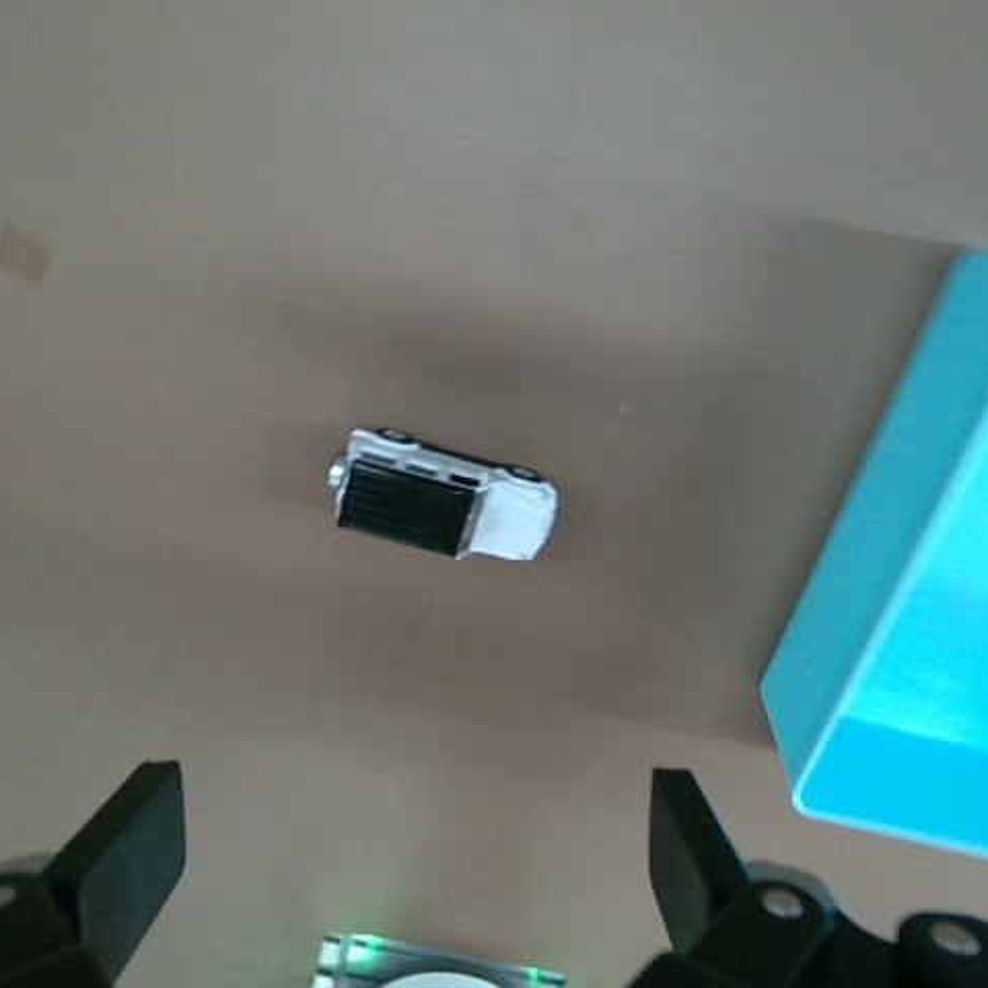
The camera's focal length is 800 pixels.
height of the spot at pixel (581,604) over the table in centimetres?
approximately 0.0 centimetres
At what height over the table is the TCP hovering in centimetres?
approximately 32.5 centimetres
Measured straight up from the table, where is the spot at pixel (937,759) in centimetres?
approximately 2.3 centimetres
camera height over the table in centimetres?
approximately 45.6 centimetres
